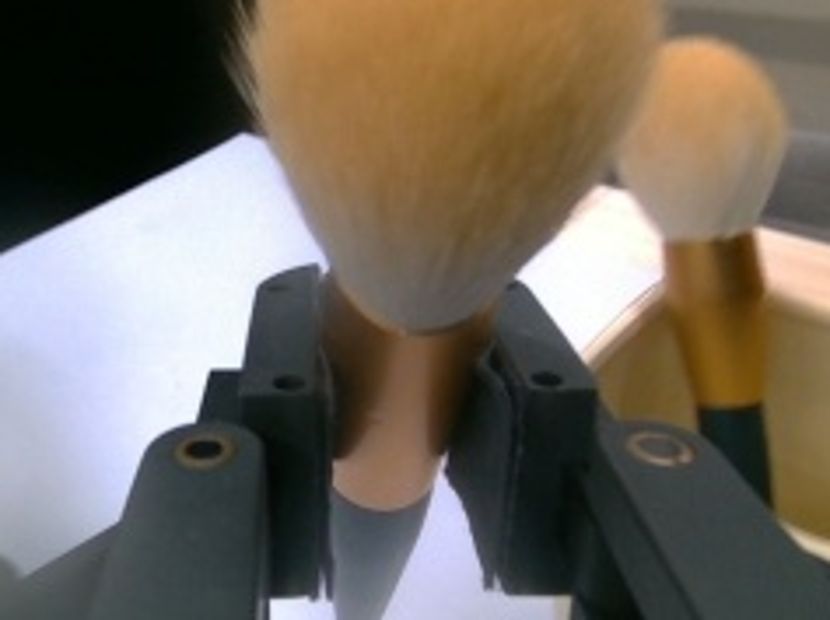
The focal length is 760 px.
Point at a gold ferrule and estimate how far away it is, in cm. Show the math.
Location: (712, 267)
Edge pixels: (709, 244), (730, 408)
Apparent span = √((730 − 709)² + (408 − 244)²) = 165 px
True span ≈ 4.4 cm
Depth = focal length × true span / apparent span = 760 × 4.4 / 165 = 20.3 cm
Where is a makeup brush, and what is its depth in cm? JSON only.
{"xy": [450, 26], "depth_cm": 5.7}
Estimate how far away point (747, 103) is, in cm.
18.7
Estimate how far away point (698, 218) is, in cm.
19.3
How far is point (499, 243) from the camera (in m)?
0.067
